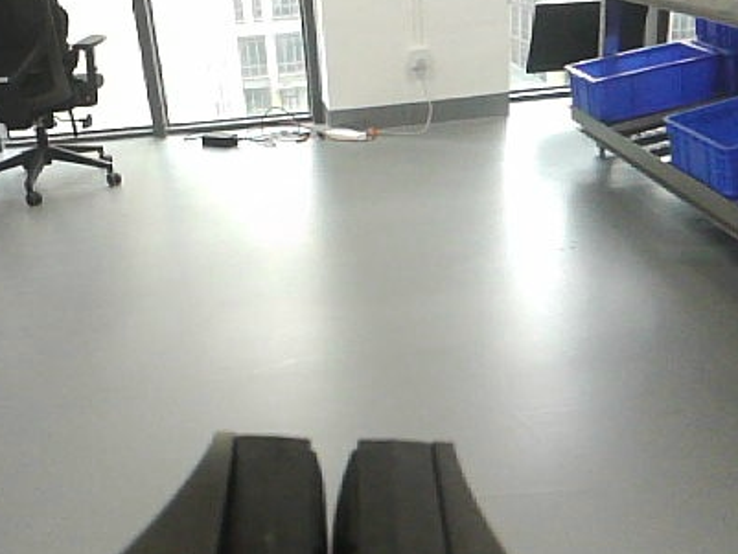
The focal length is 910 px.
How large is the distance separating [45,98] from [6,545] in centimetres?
240.7

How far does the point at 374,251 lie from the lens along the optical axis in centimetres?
291.2

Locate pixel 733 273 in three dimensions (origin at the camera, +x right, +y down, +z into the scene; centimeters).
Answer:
(99.2, -0.8, 259.4)

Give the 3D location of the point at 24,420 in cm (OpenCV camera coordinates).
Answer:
(-78.3, 32.7, 203.4)

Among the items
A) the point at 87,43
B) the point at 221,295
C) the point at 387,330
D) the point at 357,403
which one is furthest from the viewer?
the point at 87,43

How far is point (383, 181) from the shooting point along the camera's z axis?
360.1cm

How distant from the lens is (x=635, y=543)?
1574 mm

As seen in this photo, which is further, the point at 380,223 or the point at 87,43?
the point at 87,43

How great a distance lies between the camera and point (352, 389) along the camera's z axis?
2099 mm

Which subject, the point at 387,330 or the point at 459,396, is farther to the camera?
the point at 387,330

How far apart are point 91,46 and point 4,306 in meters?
1.546

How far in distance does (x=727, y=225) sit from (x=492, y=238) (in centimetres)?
70.6

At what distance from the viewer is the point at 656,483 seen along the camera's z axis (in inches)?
68.12

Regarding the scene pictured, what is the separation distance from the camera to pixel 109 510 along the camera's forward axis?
1.707m

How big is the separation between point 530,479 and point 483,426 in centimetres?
20.2

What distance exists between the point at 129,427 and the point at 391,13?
2918 millimetres

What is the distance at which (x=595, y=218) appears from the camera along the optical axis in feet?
10.038

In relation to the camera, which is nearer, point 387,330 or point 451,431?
point 451,431

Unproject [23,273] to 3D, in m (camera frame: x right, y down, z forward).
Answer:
(-1.123, -0.012, 2.912)

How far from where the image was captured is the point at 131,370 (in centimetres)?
223.8

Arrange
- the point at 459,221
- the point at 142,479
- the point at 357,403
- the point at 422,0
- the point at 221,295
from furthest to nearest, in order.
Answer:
the point at 422,0 → the point at 459,221 → the point at 221,295 → the point at 357,403 → the point at 142,479

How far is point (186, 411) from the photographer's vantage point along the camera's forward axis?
2040 mm

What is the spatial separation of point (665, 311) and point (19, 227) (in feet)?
7.516
